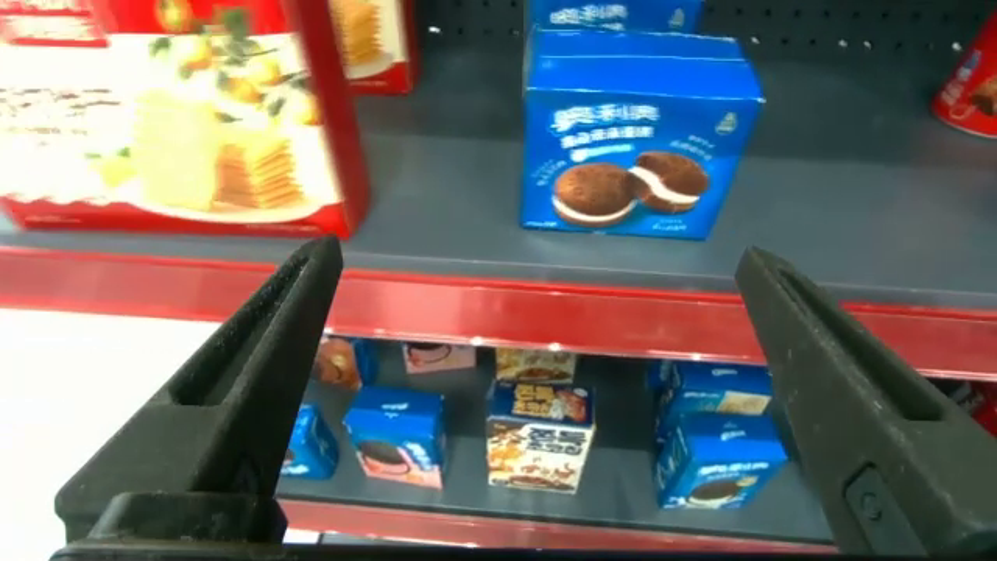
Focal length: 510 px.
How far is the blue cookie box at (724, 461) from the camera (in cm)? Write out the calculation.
Actual size ≈ 13.0 cm
Opposite edges: (658, 461), (784, 461)
Size in pixels = 784 - 658 = 126 px
Distance = focal length * actual size / size in pixels = 510 * 13.0 / 126 = 52.6 cm
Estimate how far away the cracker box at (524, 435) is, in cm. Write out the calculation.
Actual size ≈ 10.6 cm
Opposite edges: (487, 433), (591, 440)
Size in pixels = sqrt((591 - 487)^2 + (440 - 433)^2) = 104 px
Distance = focal length * actual size / size in pixels = 510 * 10.6 / 104 = 52.0 cm
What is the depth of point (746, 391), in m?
0.549
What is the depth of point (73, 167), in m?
0.268
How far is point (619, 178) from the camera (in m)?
0.281
